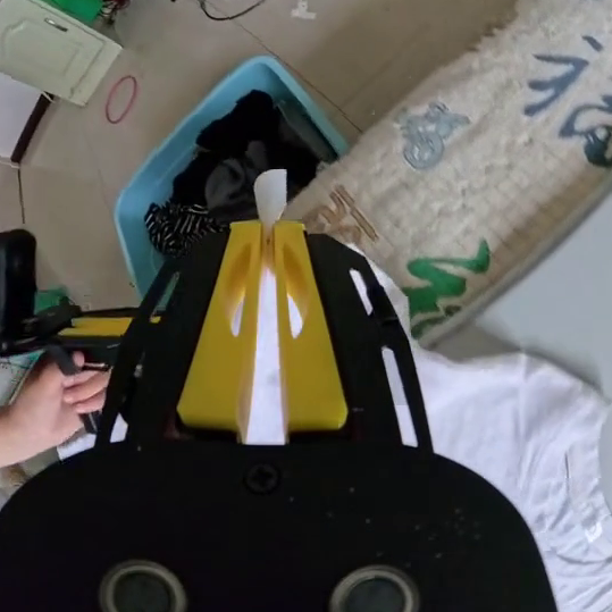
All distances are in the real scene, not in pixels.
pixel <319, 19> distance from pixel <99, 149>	5 feet
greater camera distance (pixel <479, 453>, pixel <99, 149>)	pixel <99, 149>
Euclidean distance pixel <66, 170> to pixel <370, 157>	7 feet
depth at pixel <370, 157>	1 foot
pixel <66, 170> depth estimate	5 feet
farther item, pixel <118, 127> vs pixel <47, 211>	pixel <47, 211>
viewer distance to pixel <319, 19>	3 feet
